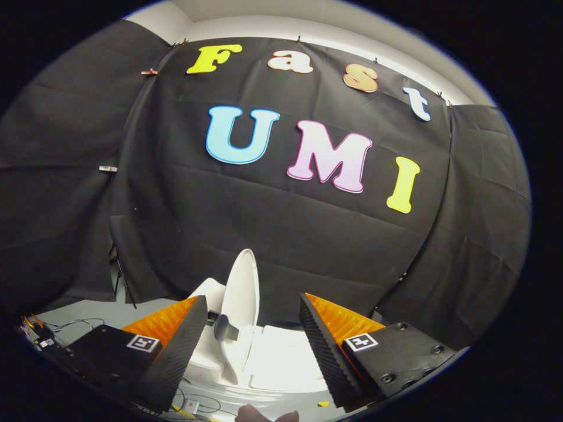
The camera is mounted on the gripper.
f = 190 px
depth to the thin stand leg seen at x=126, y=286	97 cm
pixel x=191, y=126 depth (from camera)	82 cm
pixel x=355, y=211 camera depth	88 cm
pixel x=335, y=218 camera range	90 cm
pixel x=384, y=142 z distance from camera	81 cm
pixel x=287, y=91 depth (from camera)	78 cm
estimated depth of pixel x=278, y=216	91 cm
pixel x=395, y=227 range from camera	89 cm
